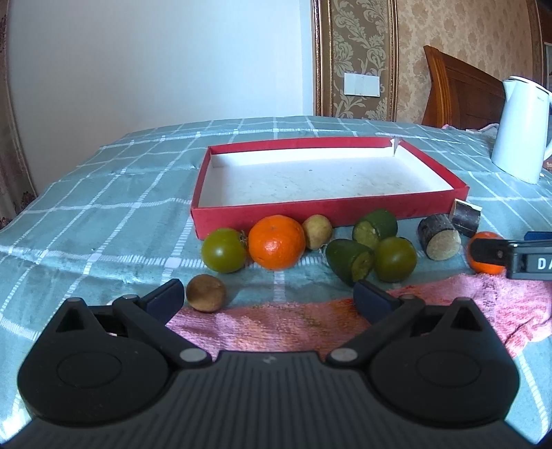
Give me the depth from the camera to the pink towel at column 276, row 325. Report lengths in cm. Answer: 13.4 cm.
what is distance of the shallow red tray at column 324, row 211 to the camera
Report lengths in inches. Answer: 8.8 in.
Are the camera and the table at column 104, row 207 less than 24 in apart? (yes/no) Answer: Yes.
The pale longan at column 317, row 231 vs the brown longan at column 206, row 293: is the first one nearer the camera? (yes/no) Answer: No.
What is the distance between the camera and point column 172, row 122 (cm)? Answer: 85.0 cm.
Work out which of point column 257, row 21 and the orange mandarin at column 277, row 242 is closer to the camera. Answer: The orange mandarin at column 277, row 242.
